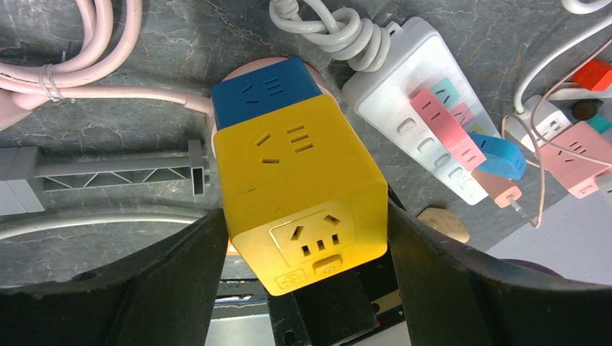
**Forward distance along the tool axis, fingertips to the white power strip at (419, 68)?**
12.2 centimetres.

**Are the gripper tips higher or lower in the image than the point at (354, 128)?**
Lower.

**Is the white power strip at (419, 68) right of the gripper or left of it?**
Right.

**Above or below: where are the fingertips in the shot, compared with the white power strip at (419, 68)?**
Below.

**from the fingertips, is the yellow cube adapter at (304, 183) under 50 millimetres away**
Yes.

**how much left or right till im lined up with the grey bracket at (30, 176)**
Left: 17.6 centimetres.

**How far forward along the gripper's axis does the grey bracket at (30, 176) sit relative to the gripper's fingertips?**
4.4 centimetres.

